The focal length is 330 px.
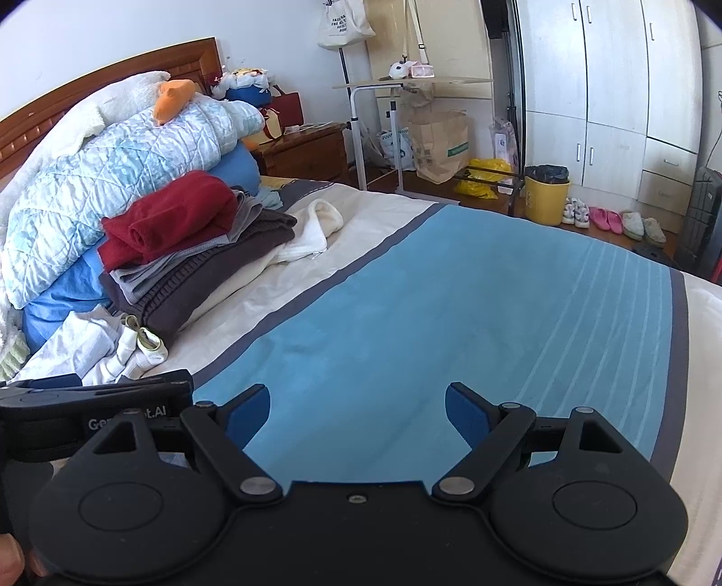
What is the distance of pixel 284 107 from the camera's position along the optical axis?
132.3cm

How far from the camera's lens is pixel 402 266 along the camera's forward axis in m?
0.53

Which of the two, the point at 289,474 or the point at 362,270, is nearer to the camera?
the point at 289,474

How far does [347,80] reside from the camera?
67.07 inches

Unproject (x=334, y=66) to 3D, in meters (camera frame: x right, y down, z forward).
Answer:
(-0.136, -1.467, 1.609)

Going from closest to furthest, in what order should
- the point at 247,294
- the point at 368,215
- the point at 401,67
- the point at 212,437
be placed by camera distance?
the point at 212,437 → the point at 247,294 → the point at 368,215 → the point at 401,67

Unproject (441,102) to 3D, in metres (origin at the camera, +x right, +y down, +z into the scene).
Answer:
(0.511, -1.279, 1.716)

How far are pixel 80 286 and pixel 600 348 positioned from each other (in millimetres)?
907

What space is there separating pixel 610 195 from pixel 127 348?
211.8 centimetres

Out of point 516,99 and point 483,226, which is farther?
point 516,99

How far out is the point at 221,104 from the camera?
64.8 cm

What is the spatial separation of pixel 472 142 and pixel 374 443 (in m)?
1.97

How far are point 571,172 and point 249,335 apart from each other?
6.056 ft

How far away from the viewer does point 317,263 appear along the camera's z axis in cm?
57.6

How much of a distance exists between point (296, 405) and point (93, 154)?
69.5 centimetres

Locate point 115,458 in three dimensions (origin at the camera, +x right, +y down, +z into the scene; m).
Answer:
(-0.054, 0.032, 0.056)

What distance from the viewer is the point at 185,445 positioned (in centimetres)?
7.9

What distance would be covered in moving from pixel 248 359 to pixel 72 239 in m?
0.47

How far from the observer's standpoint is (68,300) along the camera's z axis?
0.52m

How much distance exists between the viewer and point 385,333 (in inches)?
16.61

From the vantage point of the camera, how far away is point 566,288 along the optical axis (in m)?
0.43

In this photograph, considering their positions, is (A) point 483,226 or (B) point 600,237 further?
(B) point 600,237

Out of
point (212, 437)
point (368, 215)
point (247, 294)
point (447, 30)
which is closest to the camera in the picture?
point (212, 437)
